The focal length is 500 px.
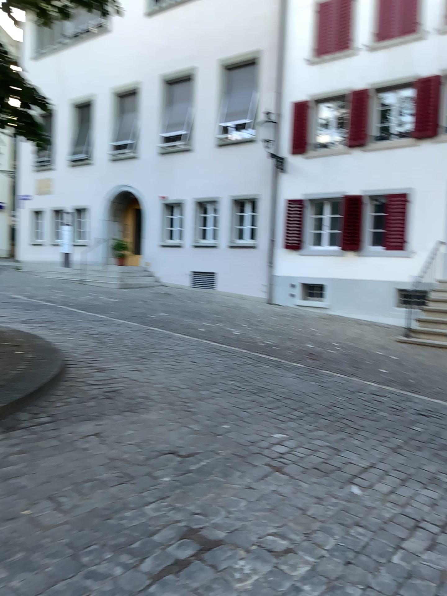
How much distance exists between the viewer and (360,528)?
2.65 metres

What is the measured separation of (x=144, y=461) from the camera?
3.20 m

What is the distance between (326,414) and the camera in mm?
4824

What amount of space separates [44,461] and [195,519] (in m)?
1.06

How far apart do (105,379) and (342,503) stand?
109 inches

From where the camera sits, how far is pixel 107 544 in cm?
224

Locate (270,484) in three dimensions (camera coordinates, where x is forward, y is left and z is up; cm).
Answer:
(309, -29, -120)

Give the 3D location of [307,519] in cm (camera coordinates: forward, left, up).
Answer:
(268, -46, -123)

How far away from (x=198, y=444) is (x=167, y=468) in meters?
0.49

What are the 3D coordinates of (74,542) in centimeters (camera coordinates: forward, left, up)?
(223, 66, -112)

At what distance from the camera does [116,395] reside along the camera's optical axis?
4.48 m

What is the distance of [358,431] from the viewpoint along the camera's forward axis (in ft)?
14.5

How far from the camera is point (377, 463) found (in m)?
3.67

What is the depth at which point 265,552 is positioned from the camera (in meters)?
2.33

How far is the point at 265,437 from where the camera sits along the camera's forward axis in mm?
3953
